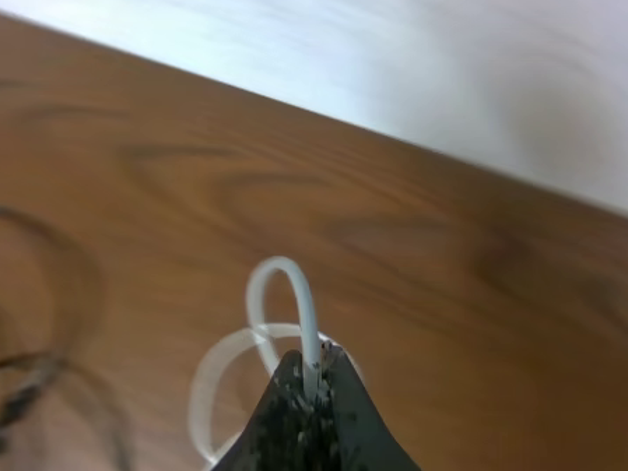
How far is the spot at (221, 442) from where the picture was taken?
0.349 meters

dist the spot at (583, 382) to the spot at (108, 227)?
0.424 meters

Where along the depth axis is the spot at (13, 333), counting from the camera?
0.377 meters

Judging from the image, how far is the spot at (221, 206) from the spot at (140, 194)?
0.078 meters

Can you see whether the spot at (583, 382) or the spot at (140, 194) is farther from the camera?
The spot at (140, 194)

What distance is the spot at (108, 227) from the camera at?
0.410 meters

If I drew a straight line from the spot at (206, 20) to the spot at (13, 333), how long would it be?
0.314 meters

